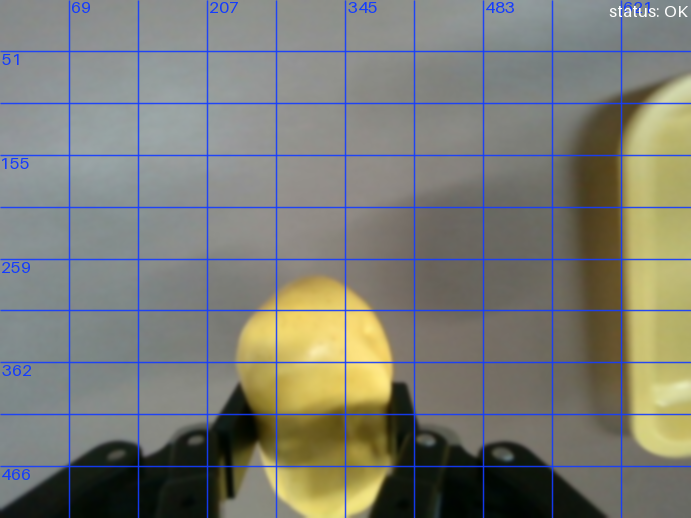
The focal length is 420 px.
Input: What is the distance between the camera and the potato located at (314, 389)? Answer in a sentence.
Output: The range from the camera to the potato located at (314, 389) is 13.8 centimetres.
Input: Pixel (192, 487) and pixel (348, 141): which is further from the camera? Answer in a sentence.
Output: In terms of distance to the camera, between pixel (192, 487) and pixel (348, 141) the larger belongs to pixel (348, 141).
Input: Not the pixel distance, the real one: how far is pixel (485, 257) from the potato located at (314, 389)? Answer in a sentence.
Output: Going straight from pixel (485, 257) to the potato located at (314, 389) covers 18.1 centimetres.
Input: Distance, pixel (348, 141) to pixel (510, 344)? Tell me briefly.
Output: Straight-line distance, pixel (348, 141) to pixel (510, 344): 18.4 centimetres.
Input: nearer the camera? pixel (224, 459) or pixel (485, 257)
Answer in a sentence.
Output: In the comparison between pixel (224, 459) and pixel (485, 257), the closer to the camera is pixel (224, 459).
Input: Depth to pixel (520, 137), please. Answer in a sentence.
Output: The z-distance from the camera to pixel (520, 137) is 25.3 centimetres.
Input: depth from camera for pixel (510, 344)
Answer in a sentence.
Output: Pixel (510, 344) appears at a camera distance of 30.3 centimetres.
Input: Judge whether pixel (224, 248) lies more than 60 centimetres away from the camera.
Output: no
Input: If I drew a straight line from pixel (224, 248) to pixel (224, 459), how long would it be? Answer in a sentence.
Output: Between pixel (224, 248) and pixel (224, 459), the distance is 18.1 centimetres.
